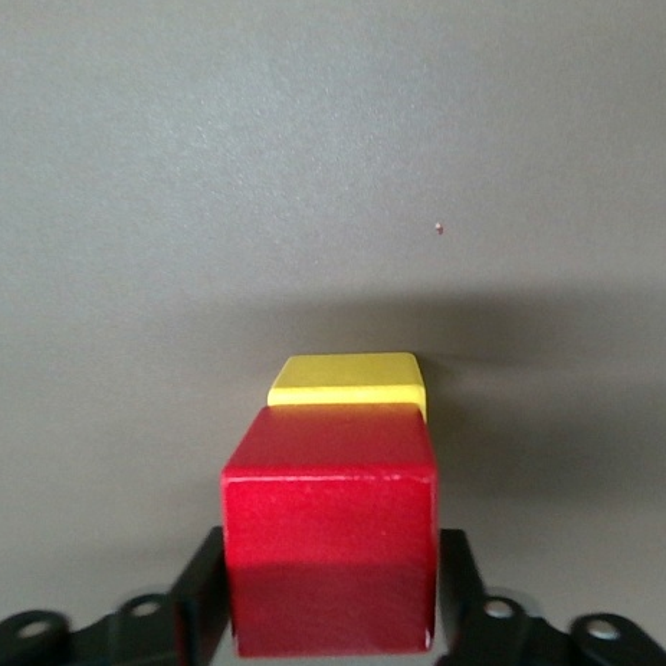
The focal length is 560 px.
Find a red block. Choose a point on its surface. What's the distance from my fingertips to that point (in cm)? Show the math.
Where the fingertips would meet: pixel (337, 556), depth ~ 16.4 cm
Red block: pixel (328, 486), depth ~ 12.6 cm
Ahead = object depth - fingertip depth = 12.6 - 16.4 = -3.8 cm
Right of the fingertips ~ 0.0 cm
Down from the fingertips ~ -3.0 cm
Distance = sqrt(ahead**2 + right**2 + down**2) = sqrt((-3.8)**2 + 0.0**2 + (-3.0)**2) = 4.8 cm
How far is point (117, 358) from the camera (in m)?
0.21
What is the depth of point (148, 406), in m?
0.22
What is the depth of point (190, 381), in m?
0.21
